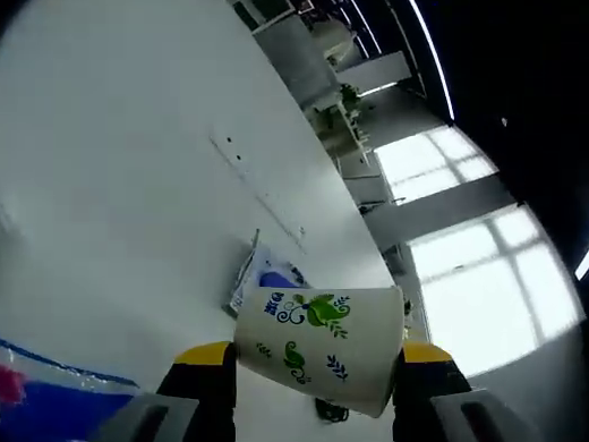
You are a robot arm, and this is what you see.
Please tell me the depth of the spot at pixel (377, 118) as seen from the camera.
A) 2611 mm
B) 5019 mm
B
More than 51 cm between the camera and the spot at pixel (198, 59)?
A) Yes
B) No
B
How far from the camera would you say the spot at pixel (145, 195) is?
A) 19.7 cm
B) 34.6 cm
A
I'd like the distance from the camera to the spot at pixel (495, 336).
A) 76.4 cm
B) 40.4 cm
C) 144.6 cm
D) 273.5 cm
C
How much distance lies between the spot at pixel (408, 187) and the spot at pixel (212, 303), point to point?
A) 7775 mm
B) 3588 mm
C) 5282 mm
B
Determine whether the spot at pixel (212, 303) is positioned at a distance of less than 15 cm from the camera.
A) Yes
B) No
B
